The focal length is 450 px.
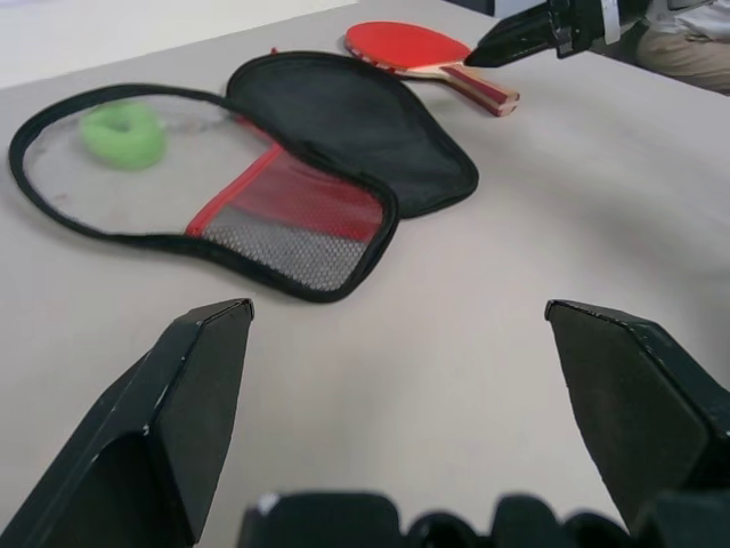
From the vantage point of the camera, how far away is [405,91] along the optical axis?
1.573ft

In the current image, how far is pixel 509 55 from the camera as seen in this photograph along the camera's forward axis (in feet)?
1.278

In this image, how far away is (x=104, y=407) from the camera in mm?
61

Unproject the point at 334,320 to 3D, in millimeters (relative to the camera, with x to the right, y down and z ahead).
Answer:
(-18, 25, 262)

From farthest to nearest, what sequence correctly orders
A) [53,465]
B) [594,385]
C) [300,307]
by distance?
[300,307] > [594,385] > [53,465]

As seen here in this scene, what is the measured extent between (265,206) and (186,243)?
0.222 feet

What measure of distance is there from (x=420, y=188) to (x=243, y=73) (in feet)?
0.788

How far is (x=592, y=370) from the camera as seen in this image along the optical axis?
0.280 ft

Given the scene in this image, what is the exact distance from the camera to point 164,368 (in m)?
0.066

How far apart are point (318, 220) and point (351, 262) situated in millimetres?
48

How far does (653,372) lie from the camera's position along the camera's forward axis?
68mm

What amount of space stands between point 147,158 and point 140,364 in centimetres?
31.4

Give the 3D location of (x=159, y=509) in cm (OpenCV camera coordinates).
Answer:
(-2.9, 3.3, 6.3)

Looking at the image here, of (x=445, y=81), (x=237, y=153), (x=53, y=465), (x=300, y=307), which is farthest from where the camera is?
(x=445, y=81)

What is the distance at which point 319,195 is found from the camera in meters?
0.335

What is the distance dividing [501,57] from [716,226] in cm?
23.8

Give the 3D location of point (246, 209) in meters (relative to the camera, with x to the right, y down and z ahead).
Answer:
(-0.082, -0.047, 0.310)

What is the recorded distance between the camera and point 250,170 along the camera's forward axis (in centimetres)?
34.2

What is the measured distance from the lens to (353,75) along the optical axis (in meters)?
0.507

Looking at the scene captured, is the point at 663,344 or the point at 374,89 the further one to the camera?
the point at 374,89

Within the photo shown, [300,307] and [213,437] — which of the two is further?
[300,307]

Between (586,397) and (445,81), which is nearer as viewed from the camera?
(586,397)

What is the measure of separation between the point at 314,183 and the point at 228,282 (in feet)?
0.371
